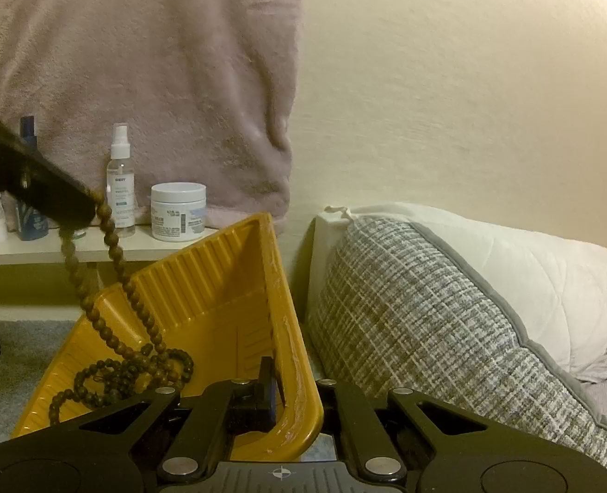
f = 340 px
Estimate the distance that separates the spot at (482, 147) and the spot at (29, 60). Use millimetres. The distance is about 719 mm.
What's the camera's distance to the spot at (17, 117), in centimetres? It's roughly 30.0 cm from the lens.
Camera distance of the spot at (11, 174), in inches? Roughly 3.3 in.
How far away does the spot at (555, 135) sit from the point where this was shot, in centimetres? It's 60.0 cm away.
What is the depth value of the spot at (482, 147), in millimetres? The depth is 557 mm.
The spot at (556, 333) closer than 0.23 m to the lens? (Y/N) N
